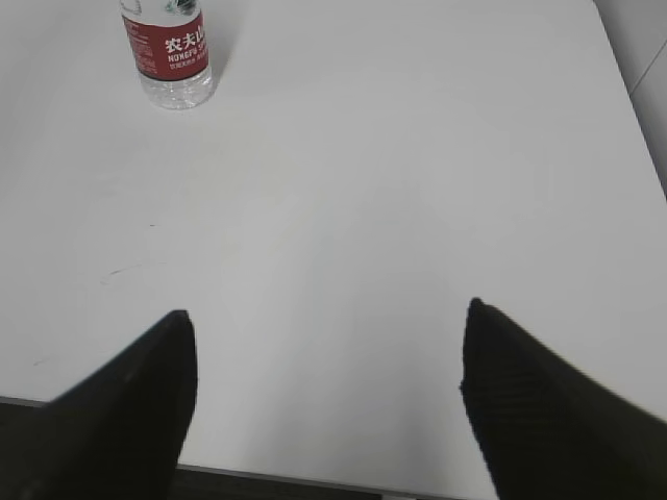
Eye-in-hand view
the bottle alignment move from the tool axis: 123 millimeters to the left / 51 millimeters up.
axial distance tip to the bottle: 335 millimeters.
